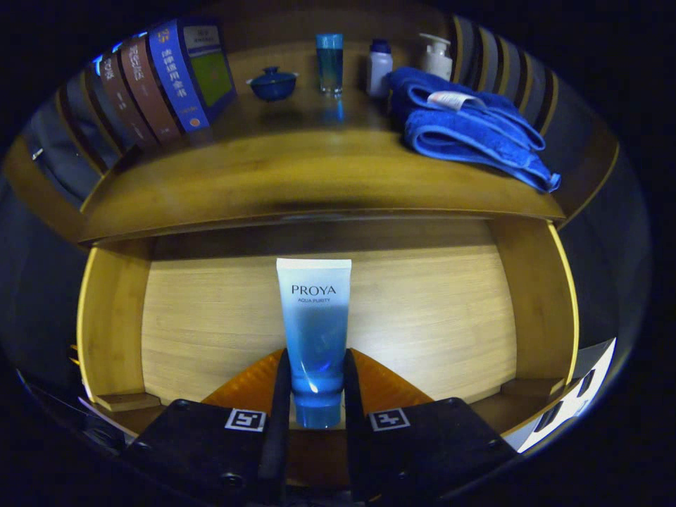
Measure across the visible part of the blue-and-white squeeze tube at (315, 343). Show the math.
Physical size ~ 3.4 cm
Edge pixels: (285, 343), (346, 344)
Size in the image = sqrt((346 - 285)**2 + (344 - 343)**2) = 61 px
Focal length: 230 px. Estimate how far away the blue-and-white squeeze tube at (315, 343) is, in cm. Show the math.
Distance = focal length * physical size / size in the image = 230 * 3.4 / 61 = 12.8 cm
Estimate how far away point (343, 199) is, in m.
0.145
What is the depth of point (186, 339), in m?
0.215
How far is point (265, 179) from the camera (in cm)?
15.9
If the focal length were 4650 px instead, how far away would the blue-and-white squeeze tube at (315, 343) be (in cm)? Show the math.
Distance = focal length * physical size / size in the image = 4650 * 3.4 / 61 = 259.2 cm
